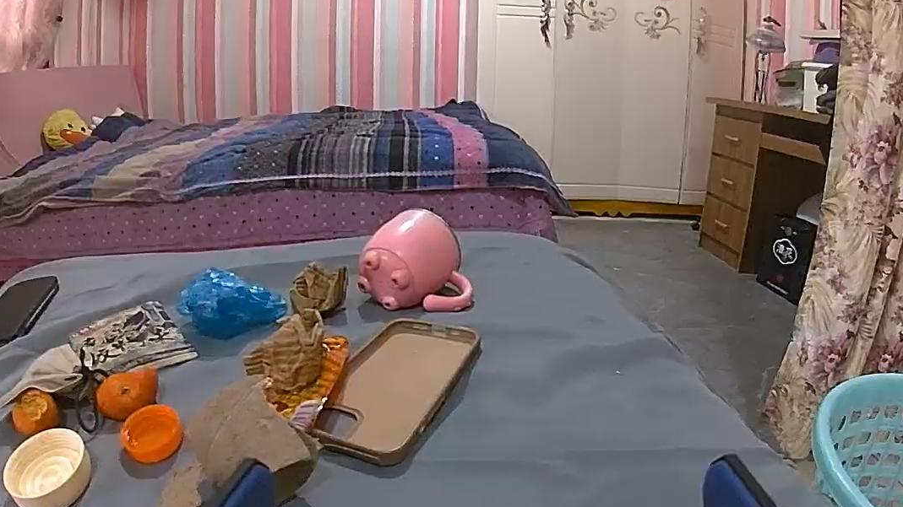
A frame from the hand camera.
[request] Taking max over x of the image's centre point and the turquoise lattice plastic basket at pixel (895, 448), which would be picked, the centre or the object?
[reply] the object
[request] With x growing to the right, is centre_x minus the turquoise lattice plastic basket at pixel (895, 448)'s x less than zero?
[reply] yes
